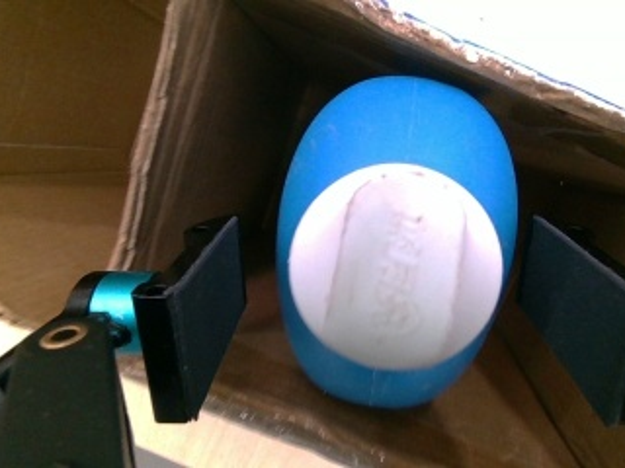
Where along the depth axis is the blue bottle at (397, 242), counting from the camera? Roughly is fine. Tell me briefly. Maybe 8 cm.
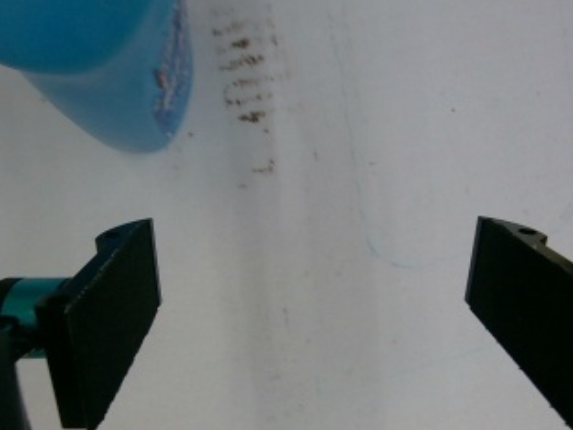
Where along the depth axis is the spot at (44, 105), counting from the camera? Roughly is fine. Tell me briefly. Maybe 22 cm.
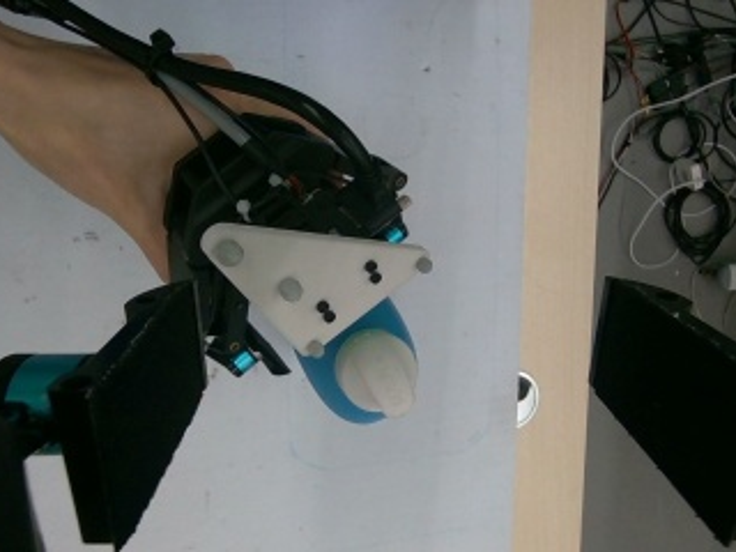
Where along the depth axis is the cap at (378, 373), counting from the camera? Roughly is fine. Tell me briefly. Maybe 20 cm.
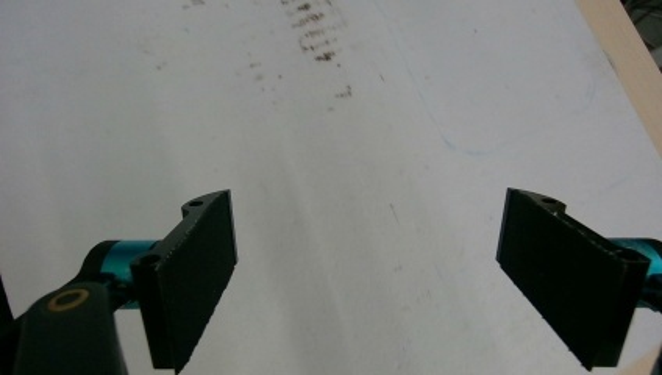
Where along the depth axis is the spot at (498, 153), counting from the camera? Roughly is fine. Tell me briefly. Maybe 28 cm.
